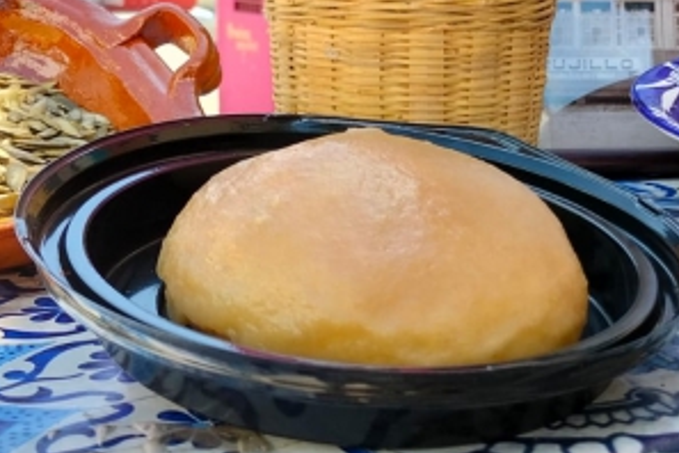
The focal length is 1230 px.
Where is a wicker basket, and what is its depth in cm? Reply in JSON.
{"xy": [412, 51], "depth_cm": 58.3}
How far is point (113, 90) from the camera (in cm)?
61.1
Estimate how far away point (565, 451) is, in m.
0.363
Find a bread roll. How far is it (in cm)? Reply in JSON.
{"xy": [373, 257], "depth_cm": 37.5}
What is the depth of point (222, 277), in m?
0.386
